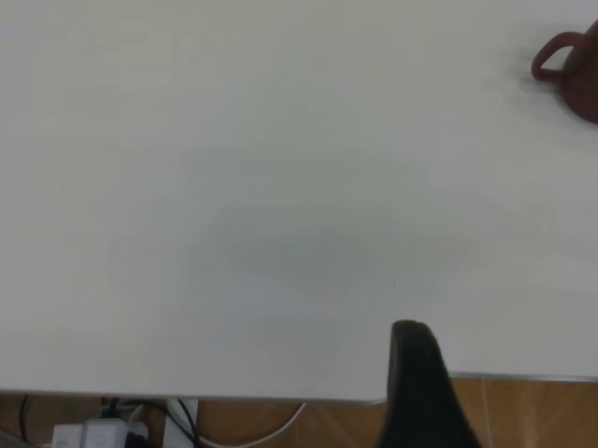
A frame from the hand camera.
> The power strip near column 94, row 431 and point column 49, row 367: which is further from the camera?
The power strip near column 94, row 431
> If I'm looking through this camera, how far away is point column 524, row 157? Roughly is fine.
56 cm
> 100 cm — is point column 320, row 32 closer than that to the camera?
Yes
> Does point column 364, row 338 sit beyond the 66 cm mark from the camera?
No
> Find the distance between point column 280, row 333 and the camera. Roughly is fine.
48 cm
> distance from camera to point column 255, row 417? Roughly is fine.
159 cm
